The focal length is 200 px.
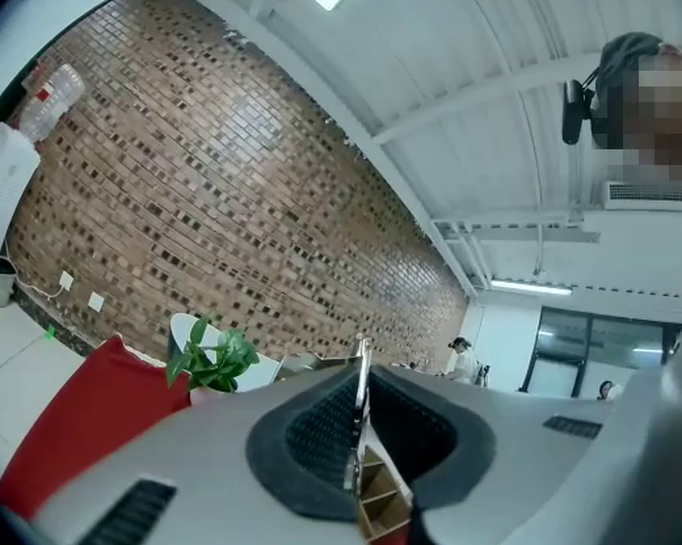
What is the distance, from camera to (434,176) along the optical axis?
244.3 centimetres

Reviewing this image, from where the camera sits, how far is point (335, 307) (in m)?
2.06

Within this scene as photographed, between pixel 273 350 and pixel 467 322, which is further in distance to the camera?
pixel 467 322

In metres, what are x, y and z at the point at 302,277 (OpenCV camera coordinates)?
(-0.354, 0.043, 1.814)

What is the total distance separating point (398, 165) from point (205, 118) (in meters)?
2.45

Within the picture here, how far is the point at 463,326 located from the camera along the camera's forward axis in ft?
13.95

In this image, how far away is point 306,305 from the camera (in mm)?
1868

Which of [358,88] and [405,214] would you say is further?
[405,214]

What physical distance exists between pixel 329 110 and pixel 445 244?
2.76m

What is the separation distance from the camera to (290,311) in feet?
5.87

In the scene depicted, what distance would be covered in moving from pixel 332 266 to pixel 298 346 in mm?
851

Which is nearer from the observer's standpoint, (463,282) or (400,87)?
(400,87)

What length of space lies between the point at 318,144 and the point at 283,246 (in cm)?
105.6

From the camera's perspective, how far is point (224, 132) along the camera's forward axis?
1271mm

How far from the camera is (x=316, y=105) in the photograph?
1.65 m

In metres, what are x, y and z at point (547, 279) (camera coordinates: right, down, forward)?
(4.282, 0.215, 2.875)

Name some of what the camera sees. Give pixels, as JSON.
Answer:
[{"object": "box", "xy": [383, 503]}, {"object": "clip", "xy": [361, 363]}]

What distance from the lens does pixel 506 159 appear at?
159.6cm
